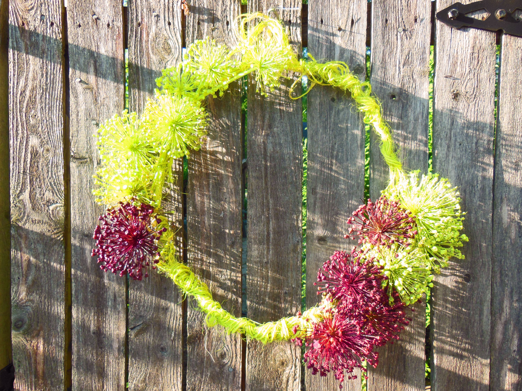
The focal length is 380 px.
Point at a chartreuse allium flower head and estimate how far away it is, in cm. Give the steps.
Pixel: (432, 214)
Endpoints: (412, 172), (452, 256)
Size in pixels = √((452 - 412)² + (256 - 172)²) = 93 px
True size ≈ 15.0 cm
Depth = focal length · true size / size in pixels = 380 · 15.0 / 93 = 61.3 cm
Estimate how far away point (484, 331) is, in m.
0.67
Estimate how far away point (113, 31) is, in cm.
68.3
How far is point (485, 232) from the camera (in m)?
0.67
